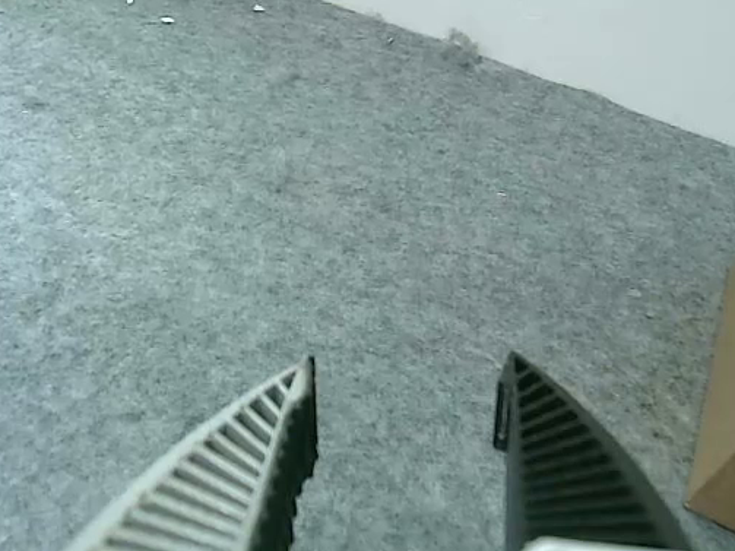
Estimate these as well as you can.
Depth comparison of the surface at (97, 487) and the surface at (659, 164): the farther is the surface at (659, 164).
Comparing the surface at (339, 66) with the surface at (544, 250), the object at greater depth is the surface at (339, 66).
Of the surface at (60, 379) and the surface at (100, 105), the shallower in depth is the surface at (60, 379).
